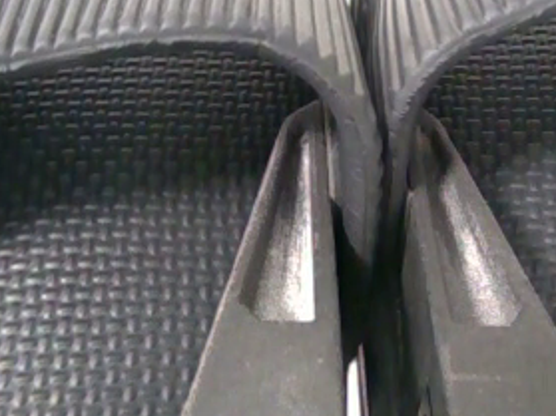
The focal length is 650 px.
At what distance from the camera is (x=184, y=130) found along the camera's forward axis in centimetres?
11.2

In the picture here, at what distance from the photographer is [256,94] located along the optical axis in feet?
0.365

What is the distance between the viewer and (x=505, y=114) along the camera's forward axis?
4.68 inches

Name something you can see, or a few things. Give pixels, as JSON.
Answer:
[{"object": "black slippers", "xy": [78, 180]}]

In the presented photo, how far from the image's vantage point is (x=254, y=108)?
0.366 feet

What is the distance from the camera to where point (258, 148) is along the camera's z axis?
0.111 m

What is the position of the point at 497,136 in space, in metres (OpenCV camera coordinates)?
(0.040, -0.013, 0.116)

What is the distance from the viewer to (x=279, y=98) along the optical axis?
0.110 metres

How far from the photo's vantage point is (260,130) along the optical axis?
4.39 inches

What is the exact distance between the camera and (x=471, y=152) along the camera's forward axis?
0.115 metres
